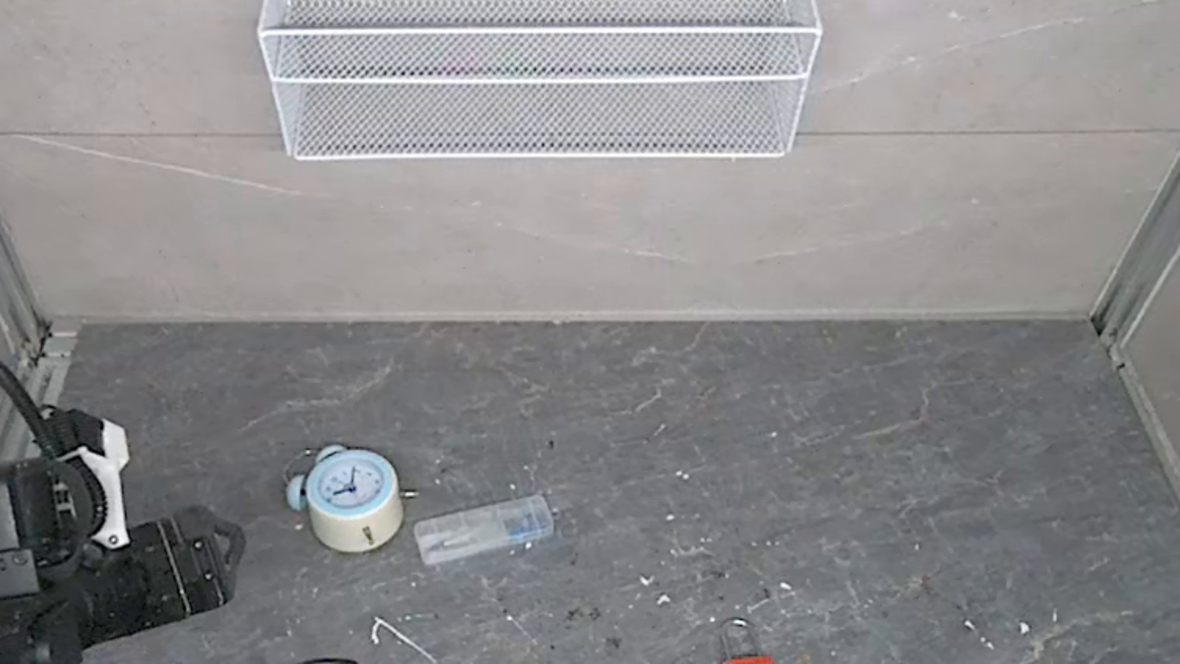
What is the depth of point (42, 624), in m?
0.576
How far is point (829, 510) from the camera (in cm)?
108.3
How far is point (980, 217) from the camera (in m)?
1.173
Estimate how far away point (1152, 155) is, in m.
1.107
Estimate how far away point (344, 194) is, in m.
1.153
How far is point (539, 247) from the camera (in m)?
1.199
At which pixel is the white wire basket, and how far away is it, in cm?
(346, 82), 101.2 cm
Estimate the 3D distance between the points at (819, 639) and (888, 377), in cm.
33.5
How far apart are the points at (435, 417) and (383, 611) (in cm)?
23.1
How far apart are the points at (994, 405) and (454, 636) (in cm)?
60.8
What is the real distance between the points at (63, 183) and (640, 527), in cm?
65.9
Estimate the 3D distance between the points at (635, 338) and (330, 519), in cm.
39.7
